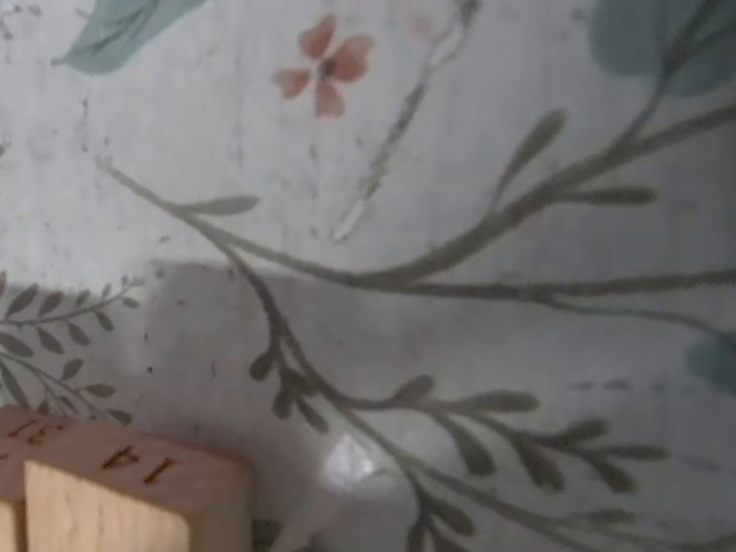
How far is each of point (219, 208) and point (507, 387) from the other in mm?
42

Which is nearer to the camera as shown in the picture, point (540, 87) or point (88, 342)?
point (540, 87)

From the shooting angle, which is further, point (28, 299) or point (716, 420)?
point (28, 299)

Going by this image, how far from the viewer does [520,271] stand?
90 mm

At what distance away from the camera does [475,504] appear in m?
0.097

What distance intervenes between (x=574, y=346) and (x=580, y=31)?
0.031 meters

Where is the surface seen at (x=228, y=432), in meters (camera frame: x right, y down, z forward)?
(-0.021, 0.022, 0.104)

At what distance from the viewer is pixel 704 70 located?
3.27 inches

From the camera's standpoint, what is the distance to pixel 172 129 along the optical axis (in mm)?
97

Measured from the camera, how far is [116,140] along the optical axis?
0.100 metres

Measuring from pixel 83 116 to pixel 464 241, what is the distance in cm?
5.6

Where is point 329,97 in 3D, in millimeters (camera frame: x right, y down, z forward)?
(-6, -20, 92)

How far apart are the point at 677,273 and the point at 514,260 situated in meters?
0.015

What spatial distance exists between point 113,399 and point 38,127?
4.2 centimetres

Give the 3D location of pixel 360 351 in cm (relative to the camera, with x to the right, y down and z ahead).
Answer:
(-0.2, 0.9, 9.7)

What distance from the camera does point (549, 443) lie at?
0.306ft

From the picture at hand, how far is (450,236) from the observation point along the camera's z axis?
91mm

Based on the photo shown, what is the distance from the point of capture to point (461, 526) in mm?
98

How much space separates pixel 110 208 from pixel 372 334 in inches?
1.67

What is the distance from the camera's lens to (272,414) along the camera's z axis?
102 mm
